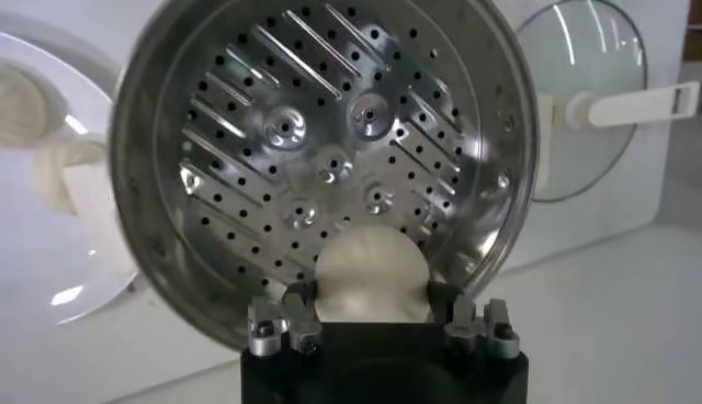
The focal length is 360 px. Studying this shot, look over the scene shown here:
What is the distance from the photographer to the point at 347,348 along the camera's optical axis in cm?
14.9

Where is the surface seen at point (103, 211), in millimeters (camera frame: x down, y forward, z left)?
(5, 236, 167)

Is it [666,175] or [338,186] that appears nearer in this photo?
[338,186]

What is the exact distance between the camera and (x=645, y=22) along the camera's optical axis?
53.0 centimetres

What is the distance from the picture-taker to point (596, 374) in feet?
1.24

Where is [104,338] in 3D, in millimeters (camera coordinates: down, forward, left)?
(172, 453, 318)

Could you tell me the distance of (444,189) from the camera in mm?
343

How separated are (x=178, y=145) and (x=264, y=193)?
76 mm

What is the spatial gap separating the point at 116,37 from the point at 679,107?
64.1 cm

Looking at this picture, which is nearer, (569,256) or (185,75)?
(185,75)

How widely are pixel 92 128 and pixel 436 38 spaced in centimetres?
35.6

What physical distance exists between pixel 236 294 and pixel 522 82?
0.940 feet

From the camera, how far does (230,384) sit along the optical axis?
523mm

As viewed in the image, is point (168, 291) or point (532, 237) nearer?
point (168, 291)

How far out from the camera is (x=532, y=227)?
583mm

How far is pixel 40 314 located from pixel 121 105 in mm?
370

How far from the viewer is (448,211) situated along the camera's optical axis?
0.35 metres

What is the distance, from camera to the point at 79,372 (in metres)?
0.46

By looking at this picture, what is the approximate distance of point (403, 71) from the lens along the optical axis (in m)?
0.30

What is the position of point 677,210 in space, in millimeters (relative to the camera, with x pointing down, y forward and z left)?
(12, 634, -574)

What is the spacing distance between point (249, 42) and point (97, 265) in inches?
13.02

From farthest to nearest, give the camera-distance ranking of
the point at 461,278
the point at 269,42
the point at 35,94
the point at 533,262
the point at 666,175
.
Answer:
1. the point at 666,175
2. the point at 533,262
3. the point at 35,94
4. the point at 461,278
5. the point at 269,42

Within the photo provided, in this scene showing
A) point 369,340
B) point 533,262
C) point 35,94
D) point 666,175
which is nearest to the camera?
point 369,340
